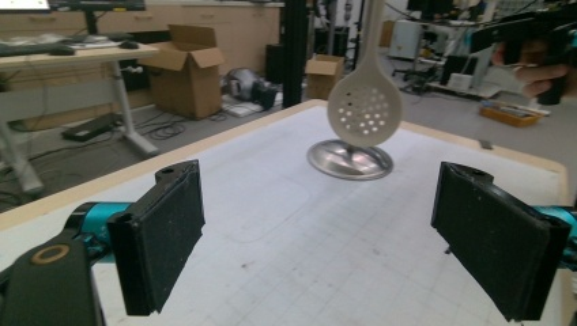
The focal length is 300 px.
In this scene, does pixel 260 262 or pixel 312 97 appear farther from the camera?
pixel 312 97

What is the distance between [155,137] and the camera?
204.6 cm

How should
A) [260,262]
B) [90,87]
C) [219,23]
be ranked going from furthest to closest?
[219,23]
[90,87]
[260,262]

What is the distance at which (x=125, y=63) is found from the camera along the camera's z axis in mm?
1852

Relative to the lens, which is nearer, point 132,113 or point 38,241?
point 38,241

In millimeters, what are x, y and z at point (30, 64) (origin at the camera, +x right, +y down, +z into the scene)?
(-1015, -388, 1153)

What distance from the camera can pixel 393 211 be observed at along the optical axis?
0.40m

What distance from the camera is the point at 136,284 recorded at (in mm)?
61

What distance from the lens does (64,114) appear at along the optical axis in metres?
2.10

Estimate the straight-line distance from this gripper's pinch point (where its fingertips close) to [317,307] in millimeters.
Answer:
199

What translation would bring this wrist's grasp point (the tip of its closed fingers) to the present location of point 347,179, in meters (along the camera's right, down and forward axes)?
(0.082, 0.019, 0.346)

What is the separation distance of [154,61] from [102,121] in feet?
1.88

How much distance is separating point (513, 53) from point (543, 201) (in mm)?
231

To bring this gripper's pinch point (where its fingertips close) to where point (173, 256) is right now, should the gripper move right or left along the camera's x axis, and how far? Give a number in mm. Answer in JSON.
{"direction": "left", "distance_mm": 38}

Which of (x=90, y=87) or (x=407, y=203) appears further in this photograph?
(x=90, y=87)

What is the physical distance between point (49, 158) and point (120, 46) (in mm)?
846

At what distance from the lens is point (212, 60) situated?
2206 mm

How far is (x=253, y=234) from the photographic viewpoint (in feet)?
1.14

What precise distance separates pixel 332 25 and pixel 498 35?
11.901 ft

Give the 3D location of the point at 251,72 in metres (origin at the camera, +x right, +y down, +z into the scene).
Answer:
(-0.343, -0.825, 2.692)

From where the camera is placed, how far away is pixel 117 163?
1.72 m

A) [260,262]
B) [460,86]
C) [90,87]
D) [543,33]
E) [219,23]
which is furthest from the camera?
[460,86]

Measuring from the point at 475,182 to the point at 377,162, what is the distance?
1.470 ft

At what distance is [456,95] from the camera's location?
335.0 centimetres

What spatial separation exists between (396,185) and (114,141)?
6.601 ft

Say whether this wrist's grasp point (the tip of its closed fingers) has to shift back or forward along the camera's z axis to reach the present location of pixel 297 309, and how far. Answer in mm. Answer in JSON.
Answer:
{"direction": "forward", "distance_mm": 152}

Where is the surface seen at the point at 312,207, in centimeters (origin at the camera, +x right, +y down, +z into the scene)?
(3.2, 5.9, 39.6)
